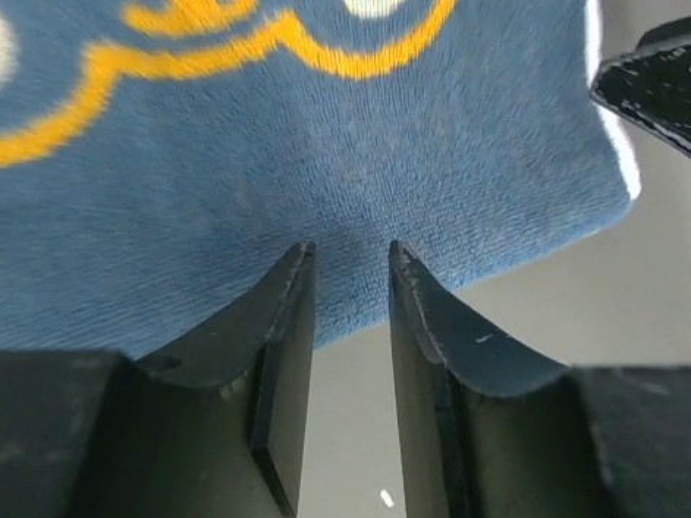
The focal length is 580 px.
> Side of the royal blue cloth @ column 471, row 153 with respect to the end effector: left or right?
Right
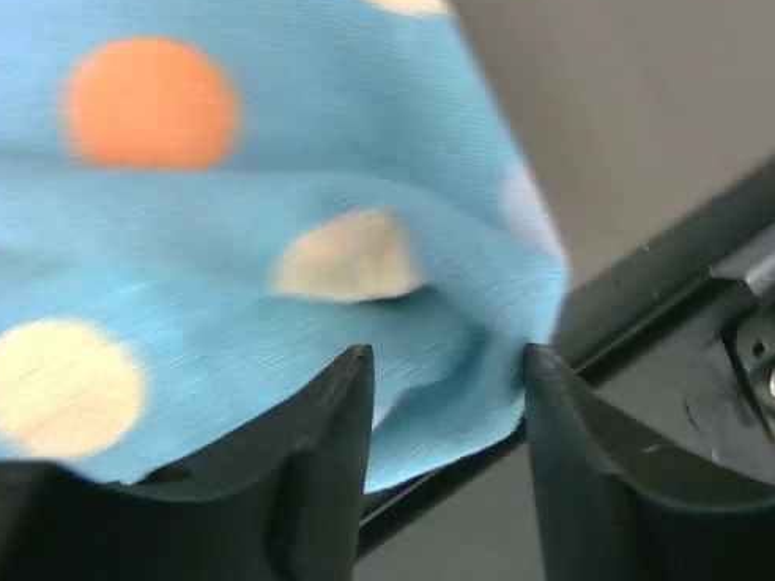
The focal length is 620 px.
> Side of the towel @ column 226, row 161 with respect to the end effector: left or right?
Left
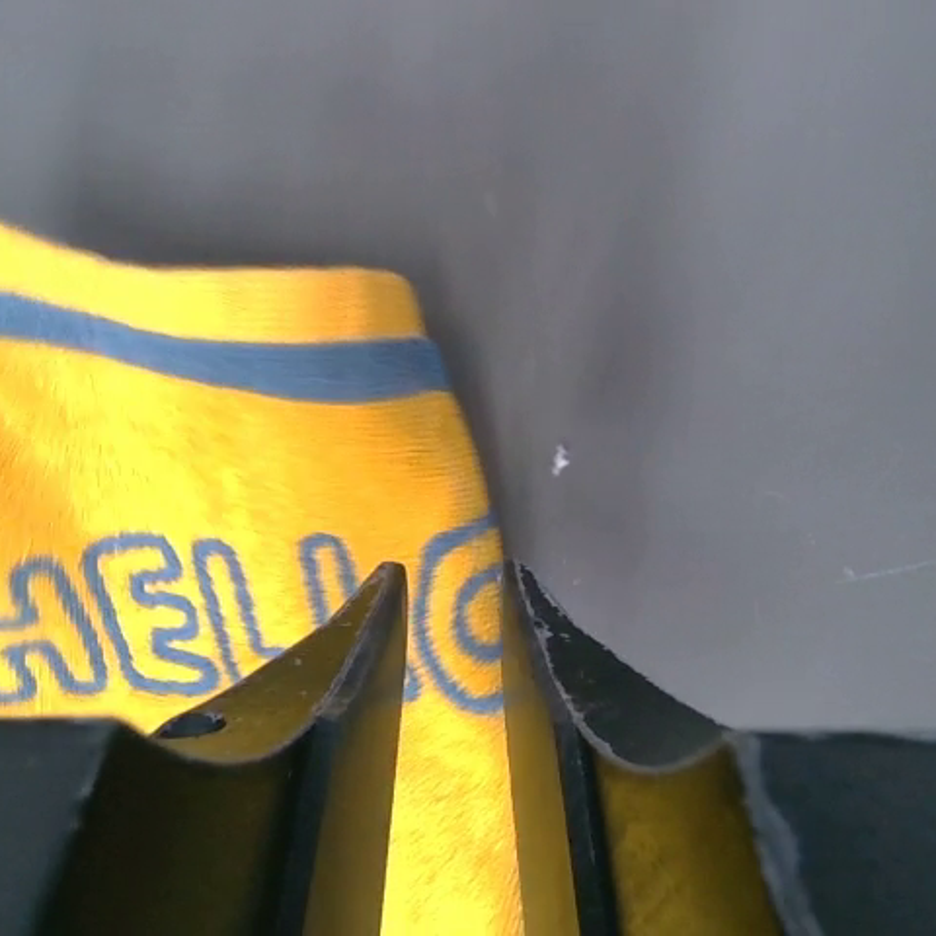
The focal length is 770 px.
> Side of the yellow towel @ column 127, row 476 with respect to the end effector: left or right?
Left
